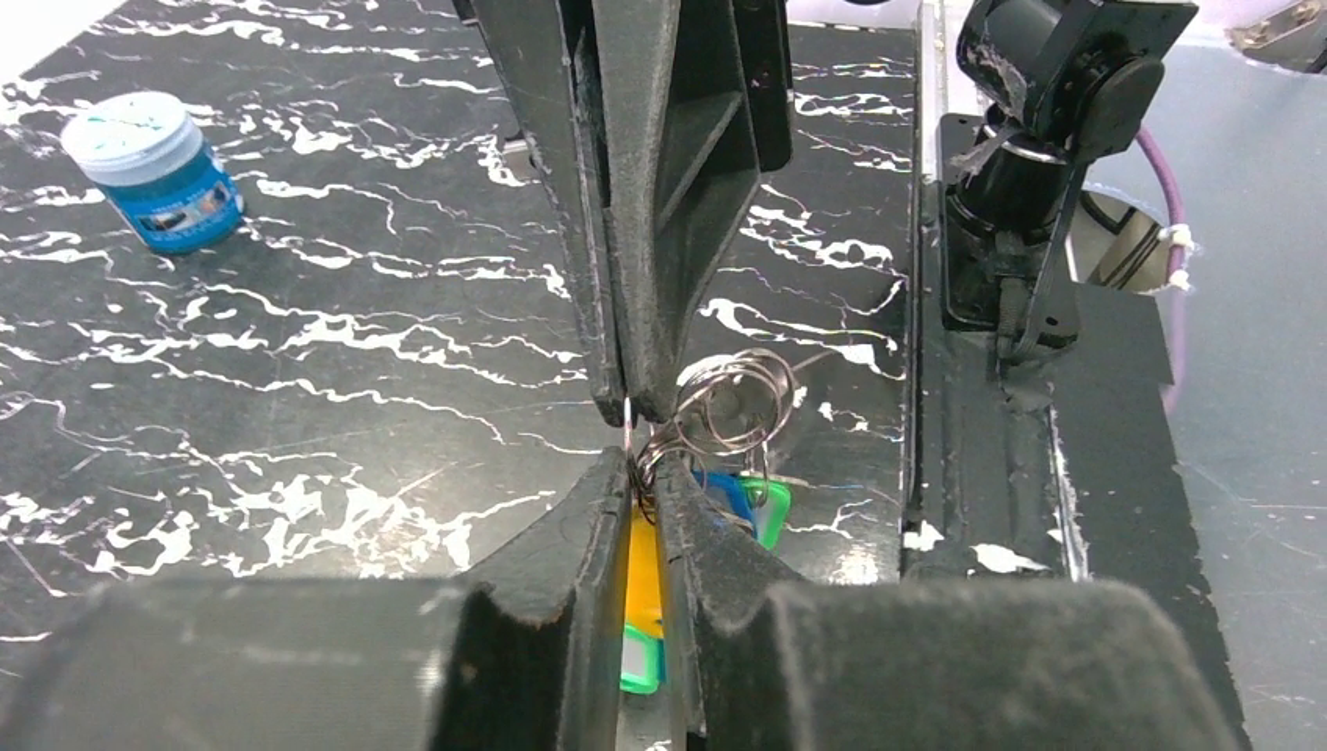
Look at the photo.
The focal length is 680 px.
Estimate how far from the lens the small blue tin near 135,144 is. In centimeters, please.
36.5
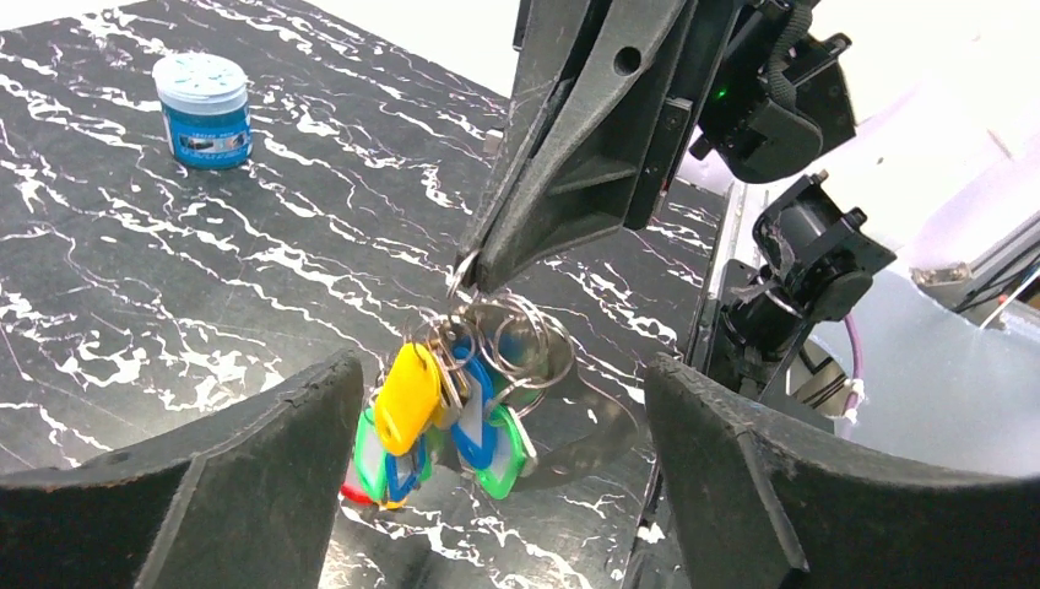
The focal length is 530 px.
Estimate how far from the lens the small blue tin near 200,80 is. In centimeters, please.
40.8
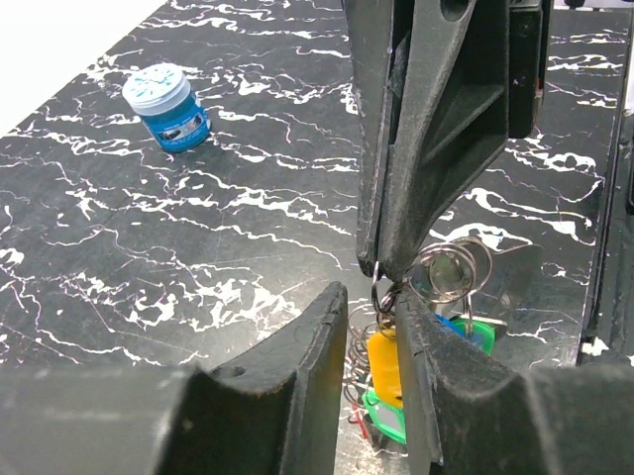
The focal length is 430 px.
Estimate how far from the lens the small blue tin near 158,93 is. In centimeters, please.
42.8
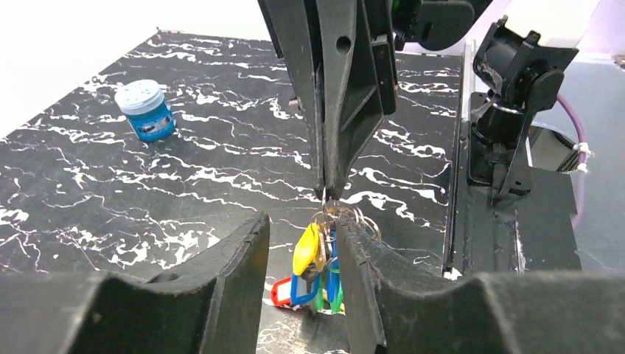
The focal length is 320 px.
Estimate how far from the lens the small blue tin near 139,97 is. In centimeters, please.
45.2
